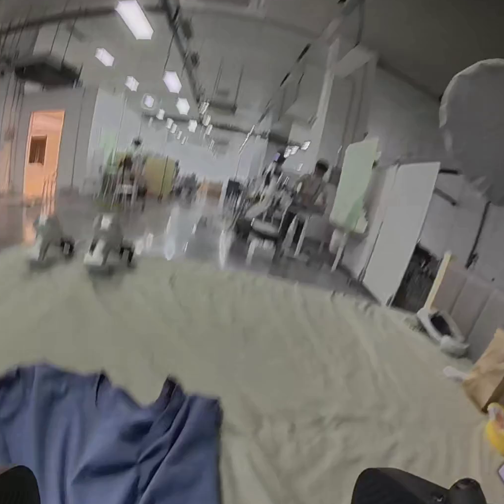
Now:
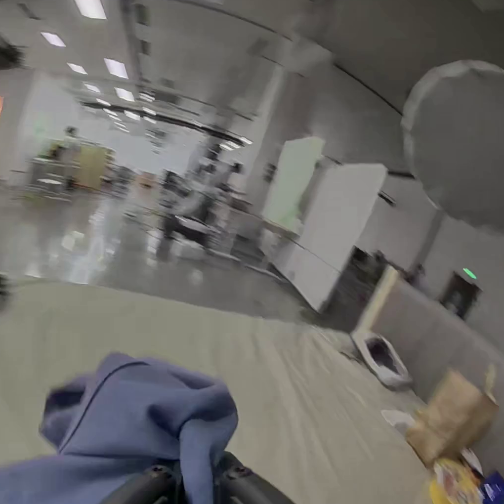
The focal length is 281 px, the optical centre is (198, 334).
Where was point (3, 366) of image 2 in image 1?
[149, 302]
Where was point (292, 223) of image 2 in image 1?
[358, 223]
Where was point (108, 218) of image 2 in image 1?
[181, 223]
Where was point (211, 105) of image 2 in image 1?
[268, 112]
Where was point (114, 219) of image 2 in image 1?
[187, 223]
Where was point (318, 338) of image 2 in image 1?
[388, 313]
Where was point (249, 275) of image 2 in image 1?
[322, 275]
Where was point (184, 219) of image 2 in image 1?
[255, 221]
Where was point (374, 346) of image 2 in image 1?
[435, 319]
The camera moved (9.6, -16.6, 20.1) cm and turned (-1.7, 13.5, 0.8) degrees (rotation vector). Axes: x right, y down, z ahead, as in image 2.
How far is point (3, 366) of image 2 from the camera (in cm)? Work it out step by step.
Match in image 1: (149, 302)
Lens distortion: too large to triangulate
Depth ≈ 47.7 cm
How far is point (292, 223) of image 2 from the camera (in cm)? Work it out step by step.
Match in image 1: (358, 223)
Lens distortion: too large to triangulate
Depth ≈ 355.8 cm
